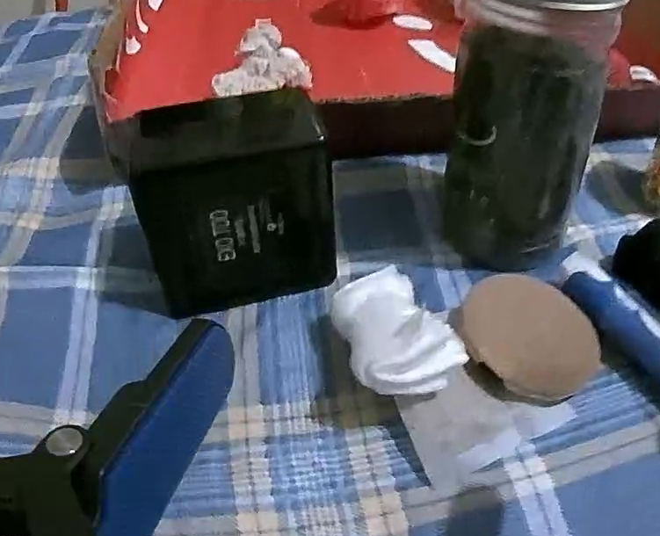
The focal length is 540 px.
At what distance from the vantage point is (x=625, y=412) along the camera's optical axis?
0.167 meters

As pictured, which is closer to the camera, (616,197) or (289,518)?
(289,518)

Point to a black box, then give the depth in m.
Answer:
(229, 203), 0.178 m

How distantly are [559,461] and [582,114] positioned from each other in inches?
4.71

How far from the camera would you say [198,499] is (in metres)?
0.156

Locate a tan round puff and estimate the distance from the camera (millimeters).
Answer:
[530, 336], 176 millimeters

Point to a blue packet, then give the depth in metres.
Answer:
[612,316], 0.182 metres

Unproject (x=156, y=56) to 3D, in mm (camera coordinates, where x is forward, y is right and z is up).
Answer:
(298, -109, 120)

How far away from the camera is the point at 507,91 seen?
166mm

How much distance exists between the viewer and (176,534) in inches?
5.83

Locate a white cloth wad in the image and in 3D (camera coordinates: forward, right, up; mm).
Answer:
[394,336], at (160, 18, -20)

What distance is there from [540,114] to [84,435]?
161 millimetres

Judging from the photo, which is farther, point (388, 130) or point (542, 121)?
point (388, 130)

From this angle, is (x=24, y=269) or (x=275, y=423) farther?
(x=24, y=269)

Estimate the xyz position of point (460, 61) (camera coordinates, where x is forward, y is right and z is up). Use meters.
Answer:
(0.181, 0.046, 0.074)

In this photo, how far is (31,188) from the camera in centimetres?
25.9

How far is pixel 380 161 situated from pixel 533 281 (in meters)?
0.105

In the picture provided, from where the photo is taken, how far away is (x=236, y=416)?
177 mm

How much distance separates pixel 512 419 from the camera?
16.7 cm

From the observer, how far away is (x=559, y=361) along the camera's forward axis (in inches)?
6.76

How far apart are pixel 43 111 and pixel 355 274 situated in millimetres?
239
